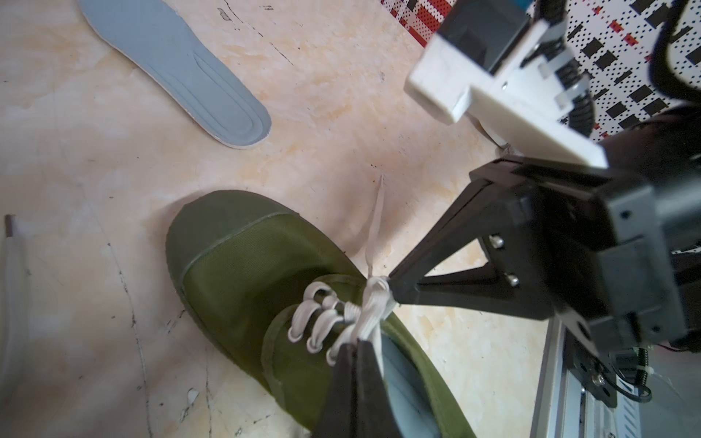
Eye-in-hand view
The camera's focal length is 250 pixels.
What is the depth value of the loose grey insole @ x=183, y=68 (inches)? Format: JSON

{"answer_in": 9.5}

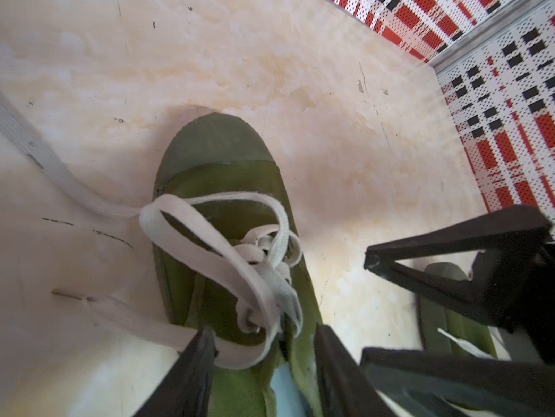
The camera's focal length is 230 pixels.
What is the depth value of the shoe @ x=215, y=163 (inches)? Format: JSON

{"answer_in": 5.7}

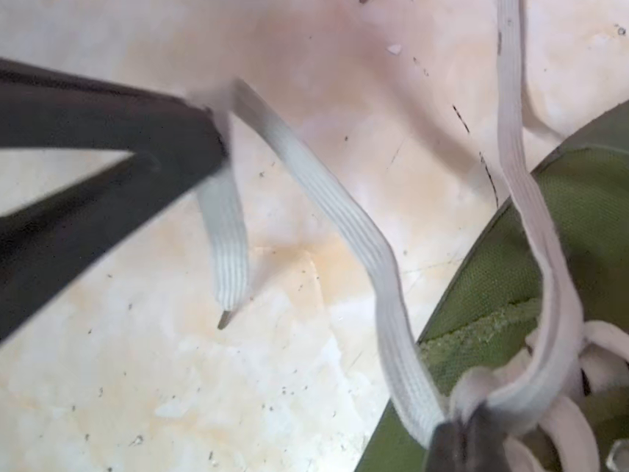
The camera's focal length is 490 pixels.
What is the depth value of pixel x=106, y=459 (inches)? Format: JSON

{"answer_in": 10.7}

